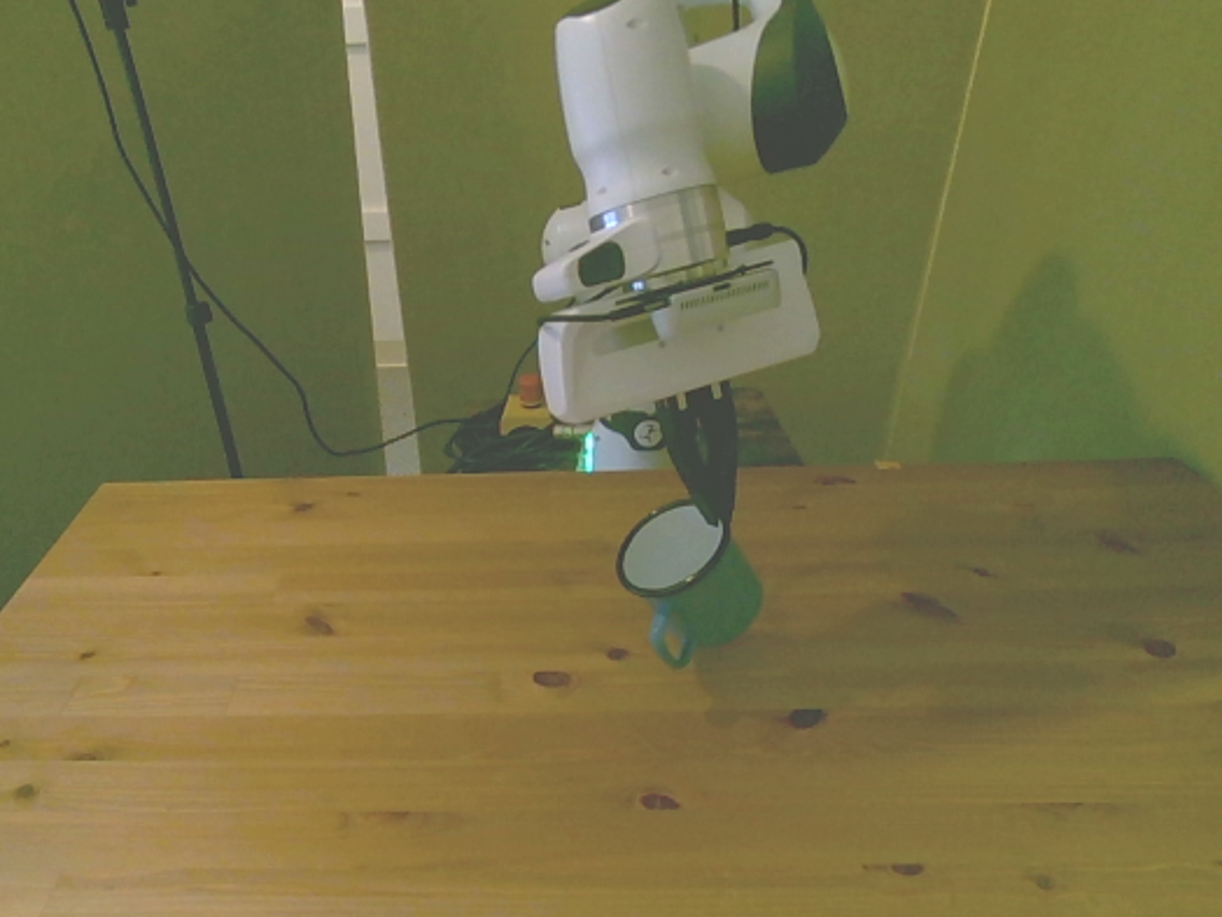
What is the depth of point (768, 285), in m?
0.62
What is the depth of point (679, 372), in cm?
60.5
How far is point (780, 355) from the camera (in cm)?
62.5
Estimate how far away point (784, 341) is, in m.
0.62
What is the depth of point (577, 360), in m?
0.58
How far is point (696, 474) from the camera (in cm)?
63.5
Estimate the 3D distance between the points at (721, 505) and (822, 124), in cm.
25.6
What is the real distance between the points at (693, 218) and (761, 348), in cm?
10.6
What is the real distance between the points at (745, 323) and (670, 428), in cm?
8.5
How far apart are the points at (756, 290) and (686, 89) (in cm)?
13.5
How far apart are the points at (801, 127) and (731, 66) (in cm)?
6.1
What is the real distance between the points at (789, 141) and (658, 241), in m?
0.13
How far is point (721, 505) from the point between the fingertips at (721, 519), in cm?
1.7
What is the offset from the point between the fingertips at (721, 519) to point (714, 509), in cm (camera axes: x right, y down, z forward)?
-0.8, -0.6, -1.5
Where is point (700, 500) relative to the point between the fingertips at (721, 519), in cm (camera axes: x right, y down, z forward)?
-1.5, -1.3, -0.1
